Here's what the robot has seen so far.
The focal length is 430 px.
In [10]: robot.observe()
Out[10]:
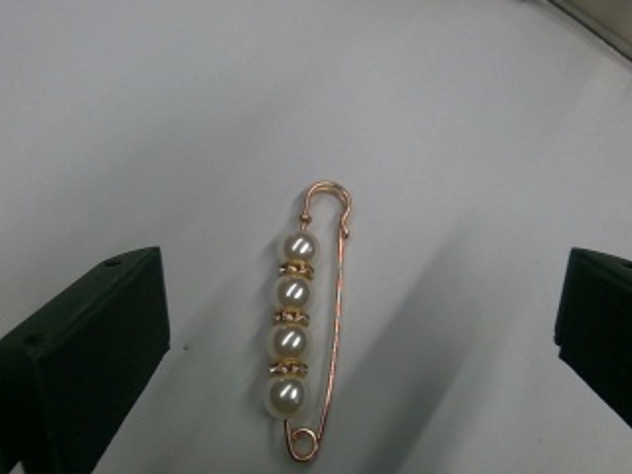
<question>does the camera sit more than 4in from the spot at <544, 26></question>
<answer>yep</answer>
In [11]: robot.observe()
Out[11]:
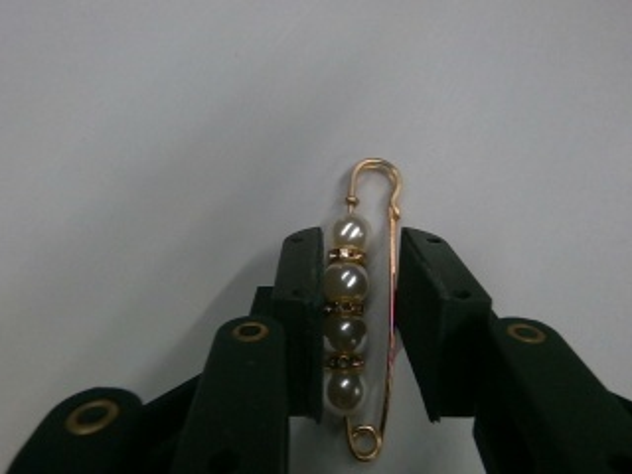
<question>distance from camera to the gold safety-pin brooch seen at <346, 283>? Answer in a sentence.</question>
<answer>The gold safety-pin brooch seen at <346, 283> sits about 3.7in away.</answer>
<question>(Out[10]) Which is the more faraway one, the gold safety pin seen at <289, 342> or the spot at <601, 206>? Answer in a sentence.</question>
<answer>The spot at <601, 206> is further away.</answer>
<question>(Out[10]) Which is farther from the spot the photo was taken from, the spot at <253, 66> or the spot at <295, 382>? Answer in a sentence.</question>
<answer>The spot at <253, 66>, it's more distant.</answer>
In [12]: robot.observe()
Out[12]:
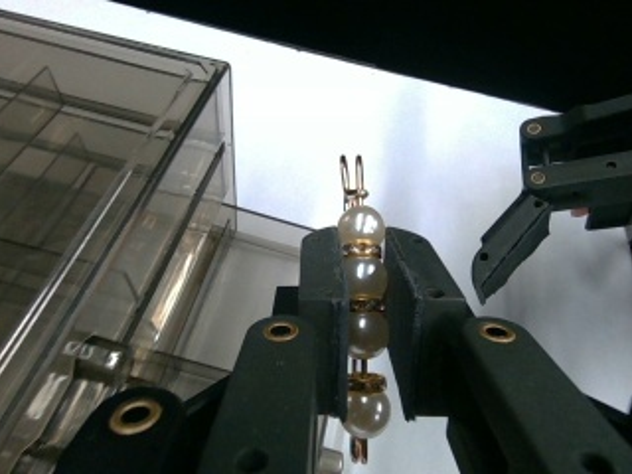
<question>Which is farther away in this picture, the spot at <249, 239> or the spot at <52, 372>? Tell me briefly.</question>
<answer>The spot at <249, 239>, by depth.</answer>
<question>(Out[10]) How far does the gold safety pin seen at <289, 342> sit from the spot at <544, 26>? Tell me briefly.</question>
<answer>Straight line: 6.5in.</answer>
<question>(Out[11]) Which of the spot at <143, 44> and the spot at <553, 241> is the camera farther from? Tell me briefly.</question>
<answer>Probably the spot at <143, 44>.</answer>
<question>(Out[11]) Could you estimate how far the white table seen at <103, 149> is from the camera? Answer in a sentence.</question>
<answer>It's about 5.2in away.</answer>
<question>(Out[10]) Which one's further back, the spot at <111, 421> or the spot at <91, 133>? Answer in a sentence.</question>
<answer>That's the spot at <91, 133>.</answer>
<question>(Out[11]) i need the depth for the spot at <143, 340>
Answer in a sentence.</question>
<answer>It's 4.5in away.</answer>
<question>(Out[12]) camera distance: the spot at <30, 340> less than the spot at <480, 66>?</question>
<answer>yep</answer>
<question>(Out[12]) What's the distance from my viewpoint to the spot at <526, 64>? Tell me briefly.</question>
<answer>Maybe 14.9in.</answer>
